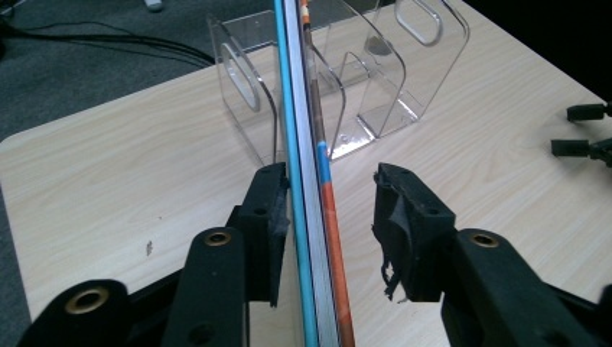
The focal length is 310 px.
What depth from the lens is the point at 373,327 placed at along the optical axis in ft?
1.010

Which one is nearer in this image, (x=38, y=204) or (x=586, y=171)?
(x=38, y=204)

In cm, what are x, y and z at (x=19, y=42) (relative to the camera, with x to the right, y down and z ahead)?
(-121.6, -55.6, 132.3)

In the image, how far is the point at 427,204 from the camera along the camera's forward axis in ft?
0.260

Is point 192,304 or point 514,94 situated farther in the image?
point 514,94

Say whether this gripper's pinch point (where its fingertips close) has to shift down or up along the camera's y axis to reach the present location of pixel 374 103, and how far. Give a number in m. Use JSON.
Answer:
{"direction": "up", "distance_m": 0.097}

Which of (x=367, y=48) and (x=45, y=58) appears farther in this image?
(x=45, y=58)

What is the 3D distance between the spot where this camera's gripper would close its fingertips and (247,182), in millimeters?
273

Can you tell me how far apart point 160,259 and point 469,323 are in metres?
0.321

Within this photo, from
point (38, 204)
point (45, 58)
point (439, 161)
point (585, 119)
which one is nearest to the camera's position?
point (38, 204)

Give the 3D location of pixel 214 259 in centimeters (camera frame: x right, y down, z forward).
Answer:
(-1.8, 1.7, 6.3)

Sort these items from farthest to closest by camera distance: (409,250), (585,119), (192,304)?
(585,119) → (409,250) → (192,304)

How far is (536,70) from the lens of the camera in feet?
1.764

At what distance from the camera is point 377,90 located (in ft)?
1.252

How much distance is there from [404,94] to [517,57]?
0.270 meters

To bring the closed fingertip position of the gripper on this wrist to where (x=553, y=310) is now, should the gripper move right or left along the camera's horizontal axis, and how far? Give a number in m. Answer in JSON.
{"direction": "right", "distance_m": 0.031}

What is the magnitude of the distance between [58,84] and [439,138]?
1.441 m

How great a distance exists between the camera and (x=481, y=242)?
0.069 meters

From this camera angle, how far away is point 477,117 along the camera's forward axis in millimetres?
466

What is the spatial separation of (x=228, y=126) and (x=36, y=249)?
242 millimetres

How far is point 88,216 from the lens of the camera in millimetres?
338

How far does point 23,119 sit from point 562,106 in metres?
1.573

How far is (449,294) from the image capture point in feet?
0.240

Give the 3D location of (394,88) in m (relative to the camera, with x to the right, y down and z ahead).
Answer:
(0.101, -0.096, 0.356)

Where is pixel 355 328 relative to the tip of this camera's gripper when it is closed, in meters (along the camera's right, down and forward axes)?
(0.039, 0.144, 0.192)

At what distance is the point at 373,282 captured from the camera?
32.9cm

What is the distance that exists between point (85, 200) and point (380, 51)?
0.370 meters
